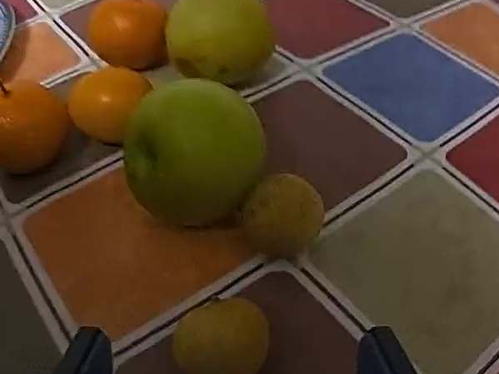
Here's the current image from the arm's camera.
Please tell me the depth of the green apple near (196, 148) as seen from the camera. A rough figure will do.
I'd say 16 cm.
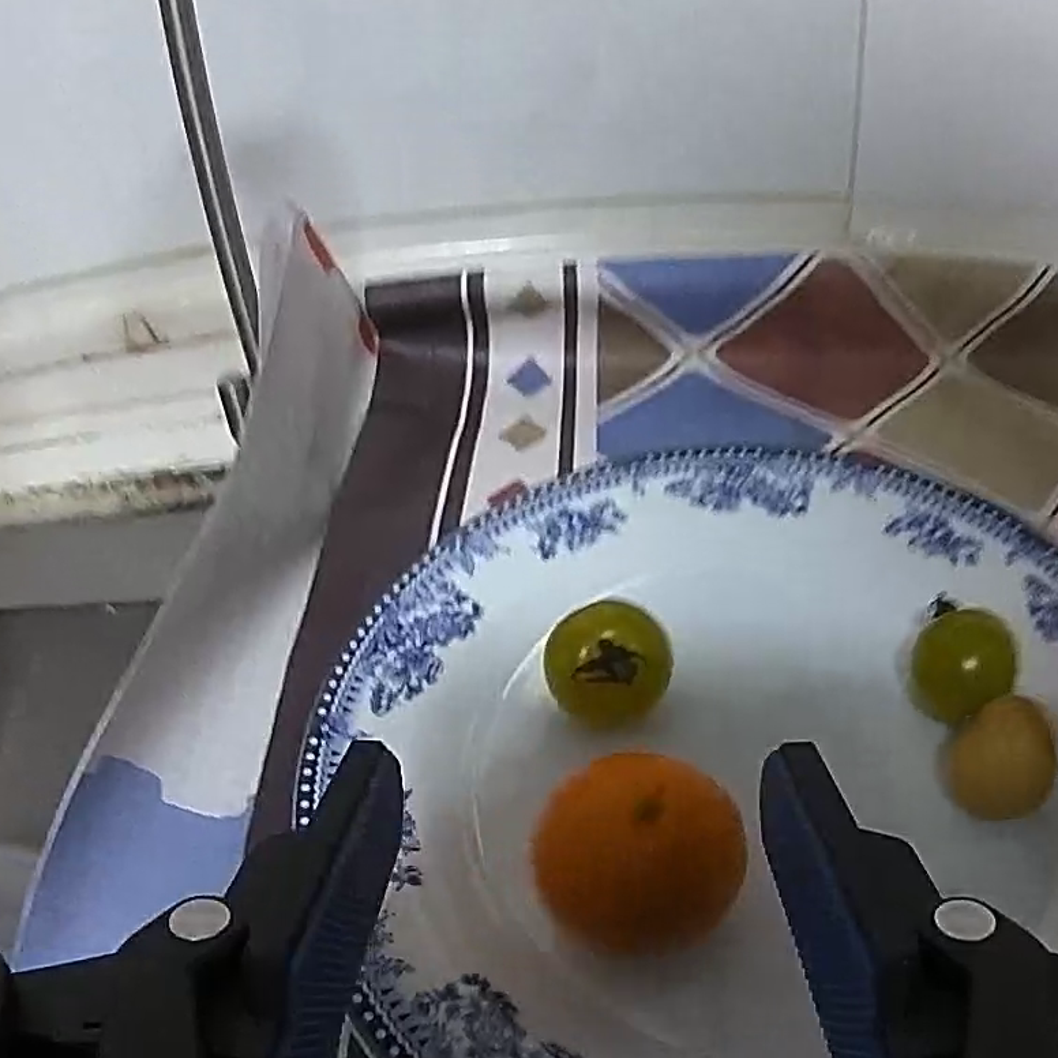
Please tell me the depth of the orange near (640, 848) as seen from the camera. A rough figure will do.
I'd say 14 cm.
